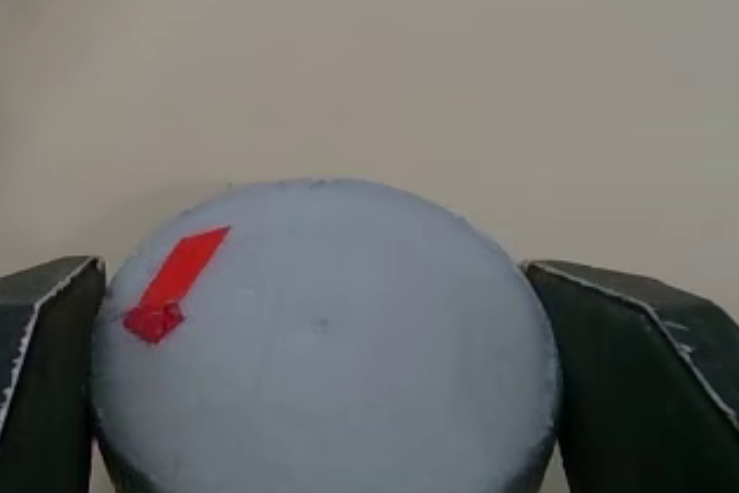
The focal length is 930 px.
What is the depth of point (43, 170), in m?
0.154
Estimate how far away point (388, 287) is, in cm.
9.4
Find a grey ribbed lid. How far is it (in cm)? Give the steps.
Location: (329, 426)
Edges: (92, 390), (557, 390)
Size in the image = 557 - 92 = 465 px
True size ≈ 4.4 cm
Depth = focal length × true size / size in the image = 930 × 4.4 / 465 = 8.8 cm
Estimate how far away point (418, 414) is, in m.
0.083
